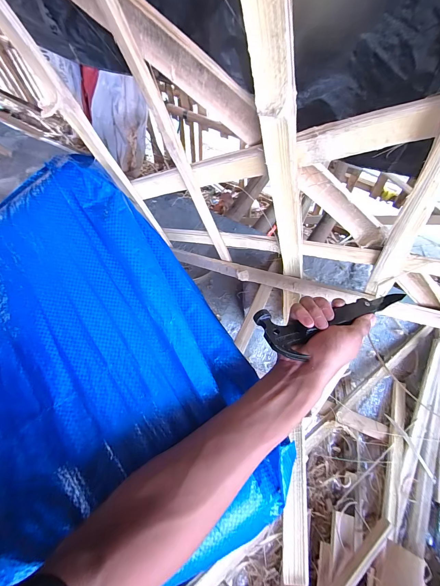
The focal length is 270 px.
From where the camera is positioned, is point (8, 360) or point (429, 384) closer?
point (8, 360)

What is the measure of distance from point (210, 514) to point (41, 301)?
295mm

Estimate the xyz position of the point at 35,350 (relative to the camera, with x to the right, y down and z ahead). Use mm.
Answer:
(-215, 67, 312)

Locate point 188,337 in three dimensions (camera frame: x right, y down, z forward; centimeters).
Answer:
(-3.7, 5.2, 31.6)

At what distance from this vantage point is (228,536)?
282mm

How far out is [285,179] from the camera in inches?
10.38

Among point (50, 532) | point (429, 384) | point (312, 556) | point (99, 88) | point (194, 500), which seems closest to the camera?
point (194, 500)

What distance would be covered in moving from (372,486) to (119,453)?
1.284 feet

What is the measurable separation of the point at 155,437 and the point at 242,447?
0.11 meters

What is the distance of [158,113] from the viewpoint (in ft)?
0.83

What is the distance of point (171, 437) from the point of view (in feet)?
1.00

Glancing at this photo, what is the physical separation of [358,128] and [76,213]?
1.046 feet

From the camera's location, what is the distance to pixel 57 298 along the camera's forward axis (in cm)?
32.8

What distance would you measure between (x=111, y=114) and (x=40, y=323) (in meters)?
1.19

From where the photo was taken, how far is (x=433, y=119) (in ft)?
0.63

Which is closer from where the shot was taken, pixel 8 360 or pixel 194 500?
pixel 194 500

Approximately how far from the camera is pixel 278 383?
0.29m

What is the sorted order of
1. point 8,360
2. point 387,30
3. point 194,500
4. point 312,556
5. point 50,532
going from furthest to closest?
point 387,30
point 312,556
point 8,360
point 50,532
point 194,500

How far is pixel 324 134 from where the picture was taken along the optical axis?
22.8 centimetres

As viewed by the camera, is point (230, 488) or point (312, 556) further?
point (312, 556)

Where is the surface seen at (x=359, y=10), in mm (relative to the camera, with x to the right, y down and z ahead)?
(295, -597, 566)

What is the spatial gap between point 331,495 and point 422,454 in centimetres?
15.7

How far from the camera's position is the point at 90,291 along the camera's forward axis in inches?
12.99
